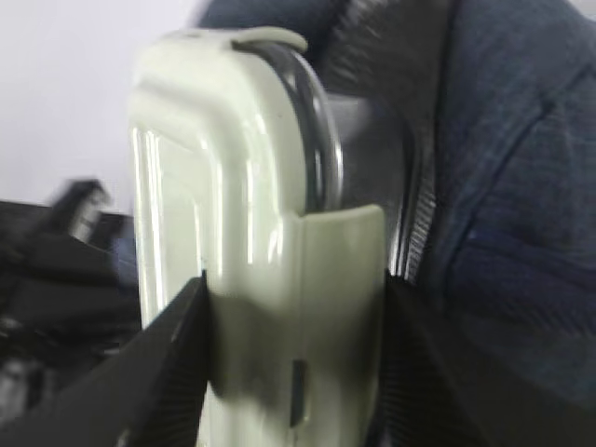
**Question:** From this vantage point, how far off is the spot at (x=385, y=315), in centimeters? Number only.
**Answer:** 10.4

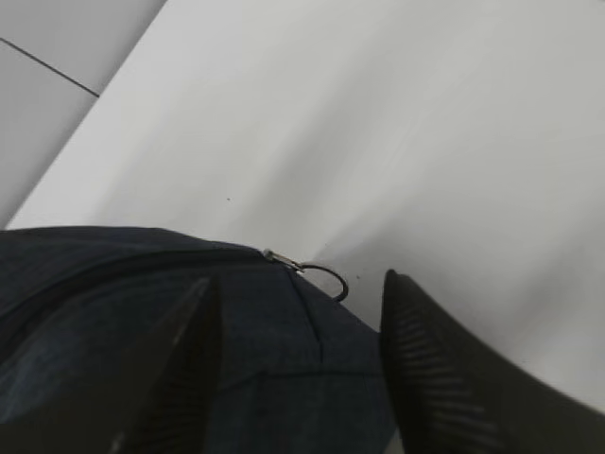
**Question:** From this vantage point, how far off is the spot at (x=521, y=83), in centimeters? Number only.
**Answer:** 28.8

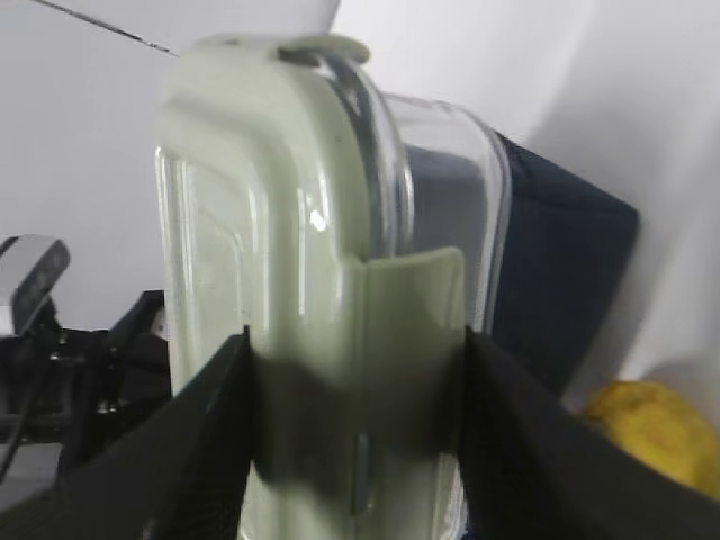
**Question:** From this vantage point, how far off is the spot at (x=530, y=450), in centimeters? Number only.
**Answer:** 7.4

